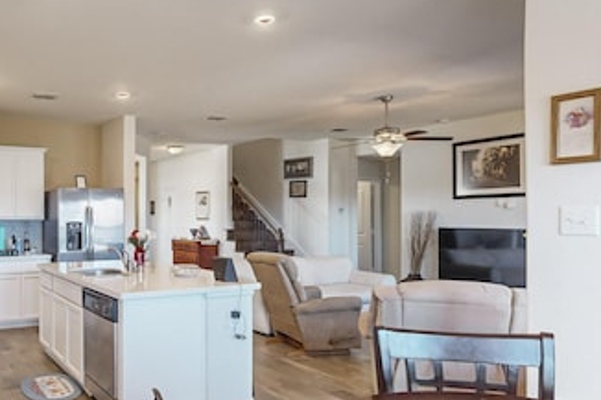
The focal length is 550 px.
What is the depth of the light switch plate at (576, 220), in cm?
225.2
